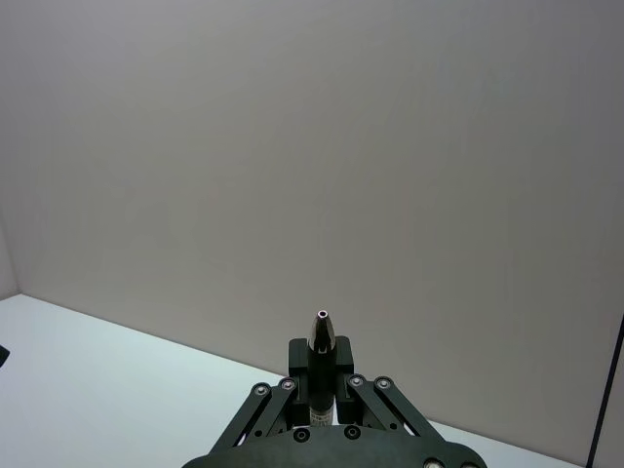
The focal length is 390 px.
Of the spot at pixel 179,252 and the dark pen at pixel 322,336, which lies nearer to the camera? Closer: the dark pen at pixel 322,336
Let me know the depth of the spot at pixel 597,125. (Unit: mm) 302 mm.
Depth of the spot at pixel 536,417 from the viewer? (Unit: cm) Roughly 39.0 cm from the viewpoint.
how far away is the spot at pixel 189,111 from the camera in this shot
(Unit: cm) About 47.2 cm from the camera.
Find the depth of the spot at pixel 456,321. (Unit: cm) It's 39.9 cm away.
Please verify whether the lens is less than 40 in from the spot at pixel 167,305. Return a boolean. true
